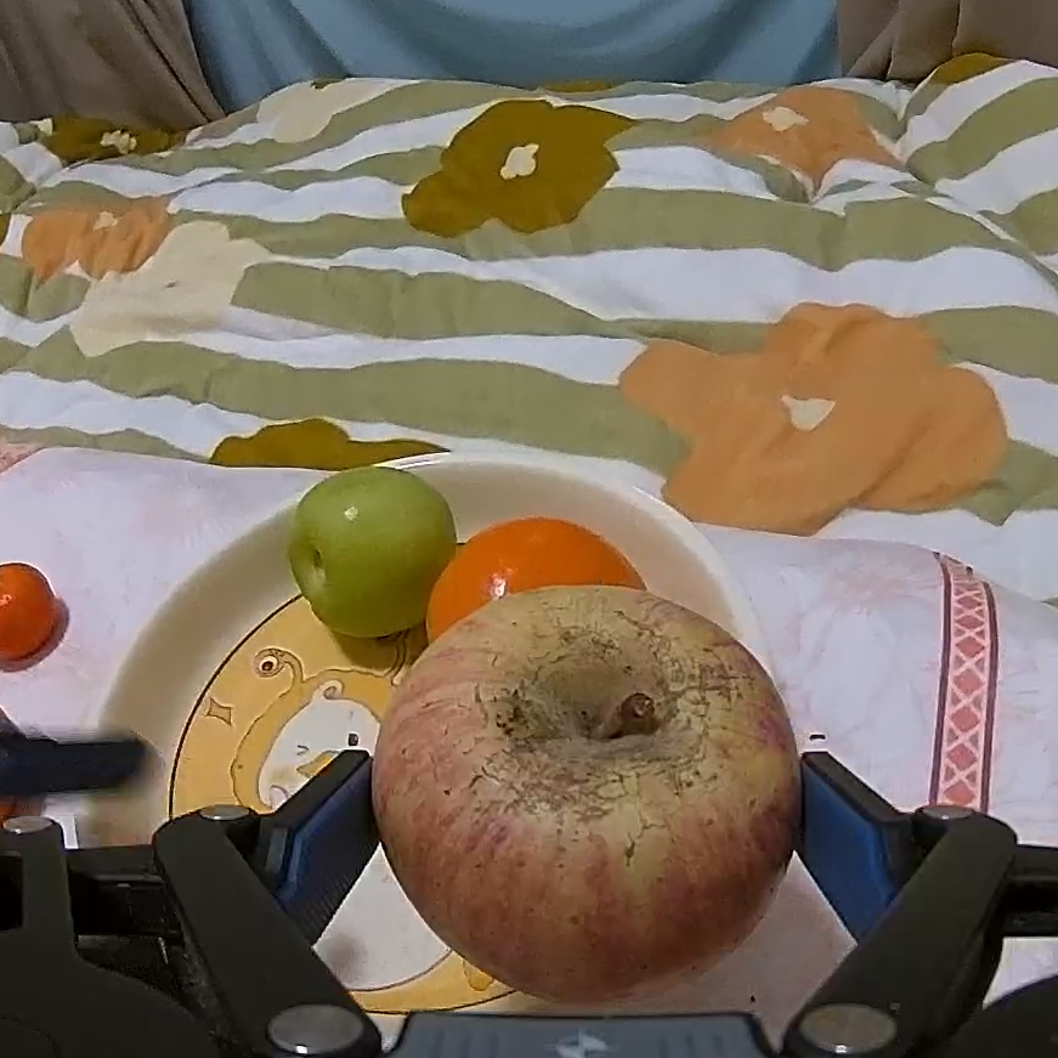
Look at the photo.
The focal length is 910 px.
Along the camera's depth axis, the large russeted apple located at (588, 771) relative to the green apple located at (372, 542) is closer.
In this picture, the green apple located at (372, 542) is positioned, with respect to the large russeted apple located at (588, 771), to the left.
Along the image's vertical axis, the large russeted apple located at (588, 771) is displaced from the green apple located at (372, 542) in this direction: down.
